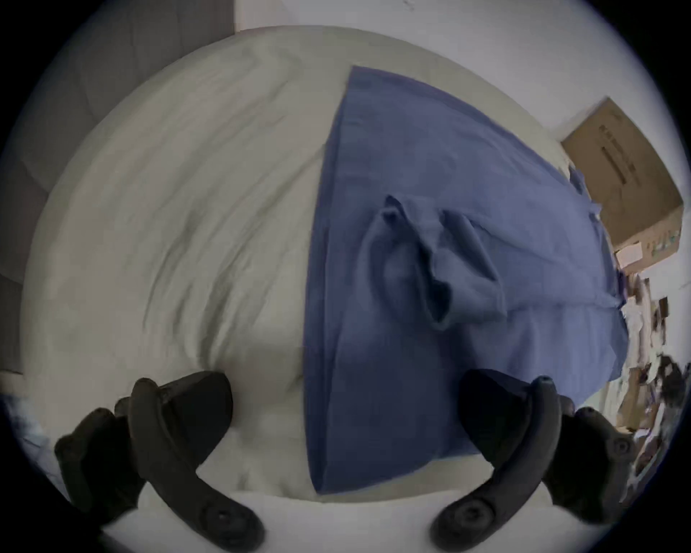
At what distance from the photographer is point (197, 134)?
78 mm

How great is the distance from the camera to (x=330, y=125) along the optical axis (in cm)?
9.4

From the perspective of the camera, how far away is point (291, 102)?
3.63 inches

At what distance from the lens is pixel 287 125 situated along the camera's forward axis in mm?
89

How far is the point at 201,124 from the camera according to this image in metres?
0.08

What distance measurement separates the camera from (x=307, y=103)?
94 mm

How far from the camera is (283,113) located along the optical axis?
8.9 centimetres

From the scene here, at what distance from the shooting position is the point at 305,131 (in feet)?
0.30

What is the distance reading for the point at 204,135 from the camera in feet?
0.26
